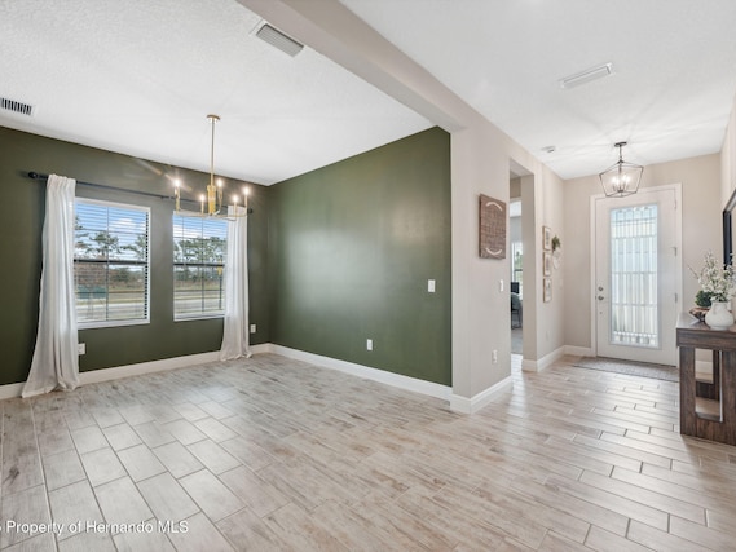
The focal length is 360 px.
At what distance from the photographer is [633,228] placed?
201 inches

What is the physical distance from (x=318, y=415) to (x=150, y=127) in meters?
3.40

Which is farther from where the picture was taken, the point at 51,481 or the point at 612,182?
the point at 612,182

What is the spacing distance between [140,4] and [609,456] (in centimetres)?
415

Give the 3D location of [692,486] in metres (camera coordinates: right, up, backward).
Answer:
(1.92, -1.25, -2.12)

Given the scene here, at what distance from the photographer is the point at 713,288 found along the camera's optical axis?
2.81 m

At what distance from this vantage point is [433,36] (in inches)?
92.1

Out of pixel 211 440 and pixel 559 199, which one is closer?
pixel 211 440

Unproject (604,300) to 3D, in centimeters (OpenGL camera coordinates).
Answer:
(350, -37, -531)

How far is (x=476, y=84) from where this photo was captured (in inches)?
115

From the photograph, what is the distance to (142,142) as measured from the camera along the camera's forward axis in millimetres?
4160

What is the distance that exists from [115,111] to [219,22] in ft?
6.06

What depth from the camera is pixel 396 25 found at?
7.33ft

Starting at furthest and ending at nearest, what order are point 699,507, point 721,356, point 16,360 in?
point 16,360
point 721,356
point 699,507

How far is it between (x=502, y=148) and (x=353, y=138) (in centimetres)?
163

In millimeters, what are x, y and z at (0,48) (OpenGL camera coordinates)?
(-2546, 1577, -2481)

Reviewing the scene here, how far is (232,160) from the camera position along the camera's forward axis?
482 centimetres

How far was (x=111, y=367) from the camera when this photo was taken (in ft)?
14.3

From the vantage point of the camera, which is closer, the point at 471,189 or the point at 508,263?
the point at 471,189

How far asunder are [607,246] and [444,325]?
3286mm

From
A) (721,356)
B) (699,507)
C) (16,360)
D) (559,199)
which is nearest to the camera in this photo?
(699,507)

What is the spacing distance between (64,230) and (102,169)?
0.90 m

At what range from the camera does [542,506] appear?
195 centimetres
